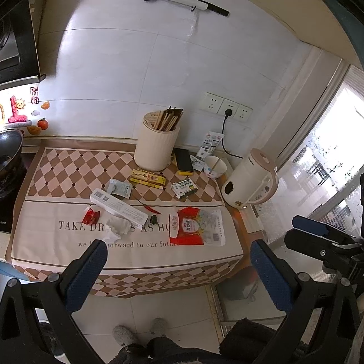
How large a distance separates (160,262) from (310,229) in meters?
0.436

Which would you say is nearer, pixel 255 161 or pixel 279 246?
pixel 255 161

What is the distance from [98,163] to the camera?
662 millimetres

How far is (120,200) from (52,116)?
486 mm

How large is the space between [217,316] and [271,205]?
92.0 centimetres

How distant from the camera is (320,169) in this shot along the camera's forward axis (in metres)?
0.556

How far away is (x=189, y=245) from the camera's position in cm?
55.5

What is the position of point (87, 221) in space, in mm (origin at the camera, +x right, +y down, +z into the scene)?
(-306, 124, 483)

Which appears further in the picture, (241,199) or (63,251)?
(241,199)

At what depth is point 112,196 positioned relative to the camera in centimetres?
54.8

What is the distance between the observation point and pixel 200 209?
2.215 ft

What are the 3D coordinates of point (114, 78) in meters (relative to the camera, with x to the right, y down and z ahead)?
(-0.249, -0.387, 0.515)

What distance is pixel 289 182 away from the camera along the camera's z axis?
0.718 metres

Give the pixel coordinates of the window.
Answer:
(350, 145)

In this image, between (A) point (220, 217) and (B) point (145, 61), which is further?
(A) point (220, 217)

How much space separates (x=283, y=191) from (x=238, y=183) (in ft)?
0.958

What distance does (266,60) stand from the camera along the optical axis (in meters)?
0.540

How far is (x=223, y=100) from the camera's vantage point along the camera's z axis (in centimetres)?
69.4
